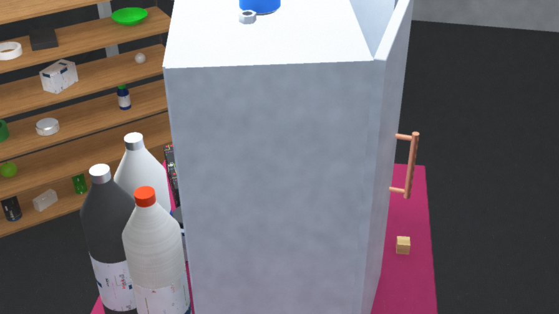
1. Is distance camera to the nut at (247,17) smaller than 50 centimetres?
Nope.
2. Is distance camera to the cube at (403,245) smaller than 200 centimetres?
Yep.
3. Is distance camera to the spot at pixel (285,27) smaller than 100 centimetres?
Yep.
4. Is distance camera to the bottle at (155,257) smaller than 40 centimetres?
Nope.
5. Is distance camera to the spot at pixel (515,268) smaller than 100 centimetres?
Nope.
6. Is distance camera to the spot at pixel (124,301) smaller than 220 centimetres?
Yep.
